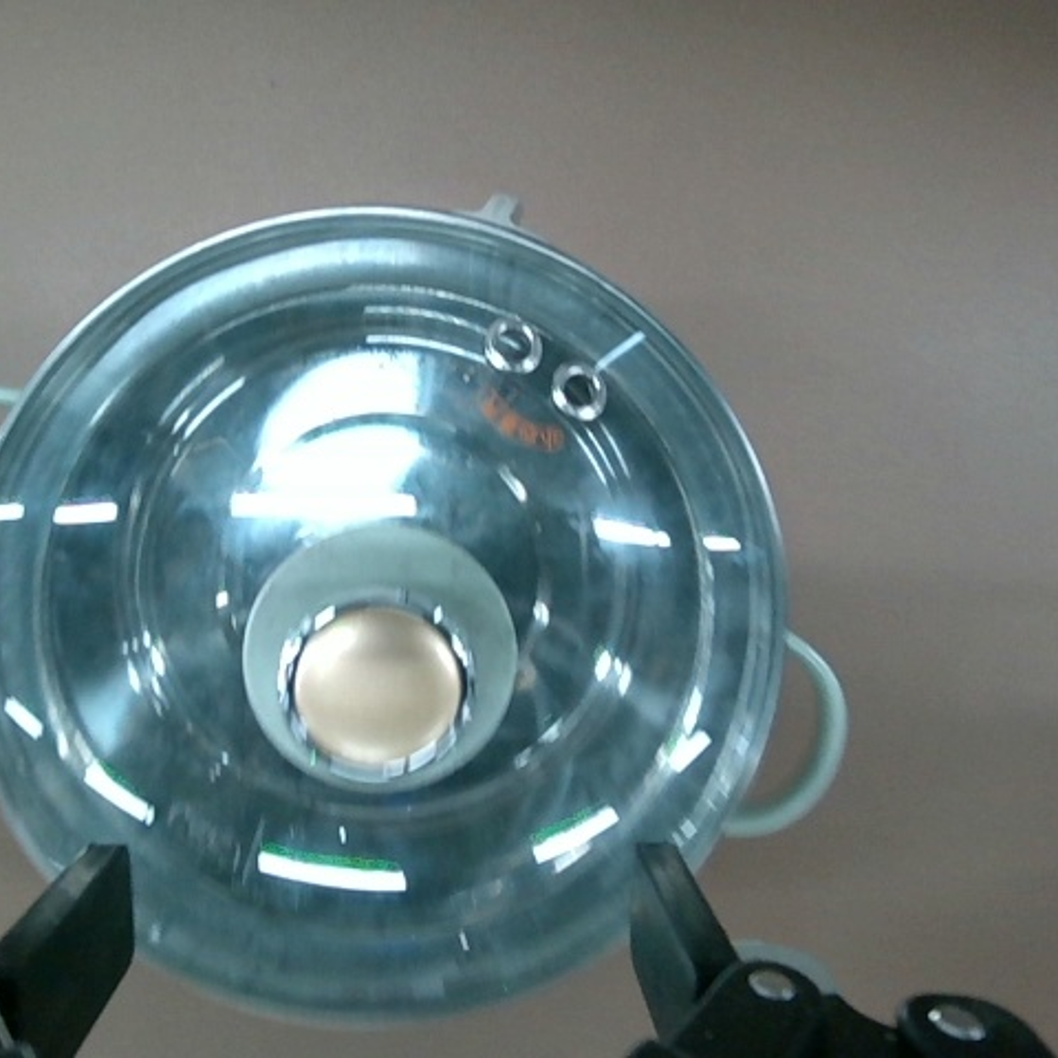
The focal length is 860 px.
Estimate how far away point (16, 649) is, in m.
0.26
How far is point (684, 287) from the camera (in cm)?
38.0
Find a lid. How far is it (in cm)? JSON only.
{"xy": [166, 554], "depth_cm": 30.0}
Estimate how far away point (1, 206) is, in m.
0.36
